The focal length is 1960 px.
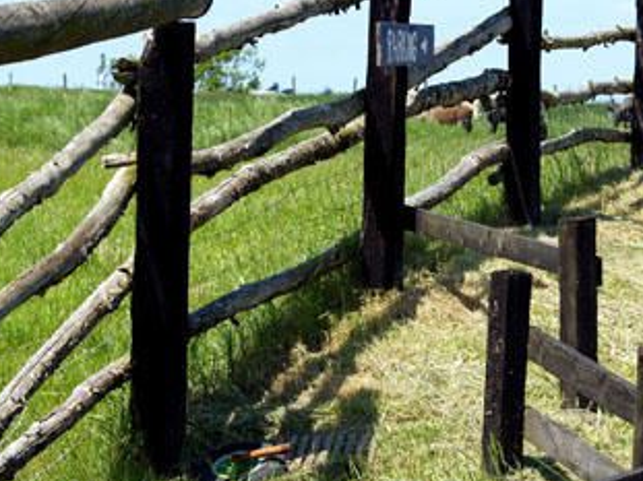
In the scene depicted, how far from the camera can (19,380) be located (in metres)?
7.73

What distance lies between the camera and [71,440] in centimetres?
852

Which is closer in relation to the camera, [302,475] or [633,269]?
[302,475]

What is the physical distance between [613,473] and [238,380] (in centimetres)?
257

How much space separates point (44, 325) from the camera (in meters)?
10.4

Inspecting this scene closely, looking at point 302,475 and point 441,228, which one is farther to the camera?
point 441,228

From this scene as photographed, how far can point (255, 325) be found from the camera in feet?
31.1

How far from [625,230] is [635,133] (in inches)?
93.6

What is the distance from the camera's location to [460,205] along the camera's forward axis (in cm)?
1189

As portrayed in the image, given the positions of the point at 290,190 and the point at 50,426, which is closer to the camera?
the point at 50,426

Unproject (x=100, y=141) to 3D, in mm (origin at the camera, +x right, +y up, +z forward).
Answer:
(-855, 384, 7606)

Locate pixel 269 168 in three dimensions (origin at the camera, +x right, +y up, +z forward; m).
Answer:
(-0.25, 0.34, 9.35)

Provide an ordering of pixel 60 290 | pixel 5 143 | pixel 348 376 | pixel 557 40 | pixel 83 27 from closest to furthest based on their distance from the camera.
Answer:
1. pixel 83 27
2. pixel 348 376
3. pixel 60 290
4. pixel 557 40
5. pixel 5 143

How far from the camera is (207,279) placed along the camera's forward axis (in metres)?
10.6

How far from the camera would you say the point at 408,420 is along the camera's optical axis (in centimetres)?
862

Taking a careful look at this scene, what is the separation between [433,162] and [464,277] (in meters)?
3.28

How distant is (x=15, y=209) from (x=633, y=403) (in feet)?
7.77

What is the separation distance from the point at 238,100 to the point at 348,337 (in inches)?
521

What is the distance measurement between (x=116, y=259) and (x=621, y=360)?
11.3 ft

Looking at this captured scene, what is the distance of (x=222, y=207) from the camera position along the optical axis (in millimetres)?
8802

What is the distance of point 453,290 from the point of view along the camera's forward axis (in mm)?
10099

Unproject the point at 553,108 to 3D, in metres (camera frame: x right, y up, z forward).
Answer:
(1.70, 0.97, 14.30)

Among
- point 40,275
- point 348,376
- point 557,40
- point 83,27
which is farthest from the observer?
point 557,40
